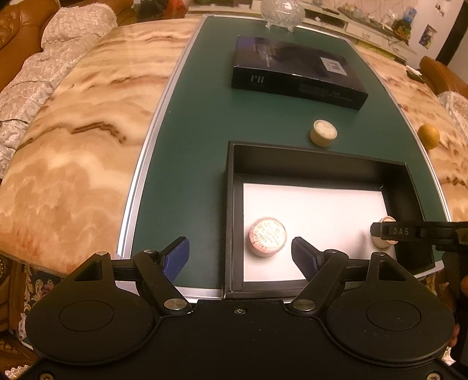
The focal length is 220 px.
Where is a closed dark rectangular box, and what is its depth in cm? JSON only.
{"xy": [295, 70], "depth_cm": 35.4}
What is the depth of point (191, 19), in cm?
61.7
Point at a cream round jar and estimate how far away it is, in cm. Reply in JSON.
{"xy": [322, 133], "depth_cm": 31.3}
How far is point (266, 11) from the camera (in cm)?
52.8
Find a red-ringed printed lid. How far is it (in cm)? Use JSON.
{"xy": [268, 236], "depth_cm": 22.2}
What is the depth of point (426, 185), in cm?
32.4
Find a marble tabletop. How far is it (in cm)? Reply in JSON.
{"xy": [73, 131], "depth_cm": 31.3}
